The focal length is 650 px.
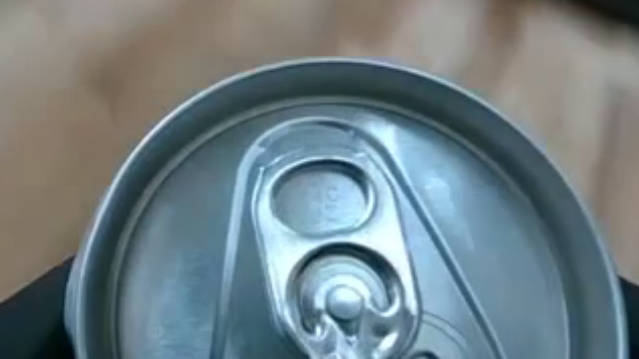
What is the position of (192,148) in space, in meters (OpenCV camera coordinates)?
(-0.018, -0.004, 0.089)

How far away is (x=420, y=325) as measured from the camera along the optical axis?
0.083m

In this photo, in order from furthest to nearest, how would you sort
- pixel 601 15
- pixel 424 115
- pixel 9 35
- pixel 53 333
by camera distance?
pixel 601 15, pixel 9 35, pixel 424 115, pixel 53 333

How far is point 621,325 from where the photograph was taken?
7.8cm

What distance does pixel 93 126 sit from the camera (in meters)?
0.462

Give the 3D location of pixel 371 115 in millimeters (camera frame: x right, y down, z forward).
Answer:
(7, -9, 94)

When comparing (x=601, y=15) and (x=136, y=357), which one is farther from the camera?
(x=601, y=15)

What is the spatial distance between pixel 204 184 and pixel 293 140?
0.014 meters

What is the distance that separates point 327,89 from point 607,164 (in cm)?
54.0

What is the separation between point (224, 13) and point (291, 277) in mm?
522

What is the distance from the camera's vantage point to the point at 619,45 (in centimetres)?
69.1

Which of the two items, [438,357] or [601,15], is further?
[601,15]

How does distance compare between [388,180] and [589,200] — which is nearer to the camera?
[388,180]

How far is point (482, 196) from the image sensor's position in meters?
0.090

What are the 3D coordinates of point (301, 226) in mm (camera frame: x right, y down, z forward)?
(-3, 6, 86)

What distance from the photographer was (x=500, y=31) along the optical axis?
65.4cm

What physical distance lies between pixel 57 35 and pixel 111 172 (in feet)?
0.483

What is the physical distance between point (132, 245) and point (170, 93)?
0.435 metres

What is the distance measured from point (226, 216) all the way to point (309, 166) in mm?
13

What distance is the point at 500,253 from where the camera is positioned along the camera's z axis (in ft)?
0.288

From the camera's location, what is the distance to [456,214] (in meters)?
0.089

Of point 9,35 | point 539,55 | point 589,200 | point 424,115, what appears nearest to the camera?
point 424,115

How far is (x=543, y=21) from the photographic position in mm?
681
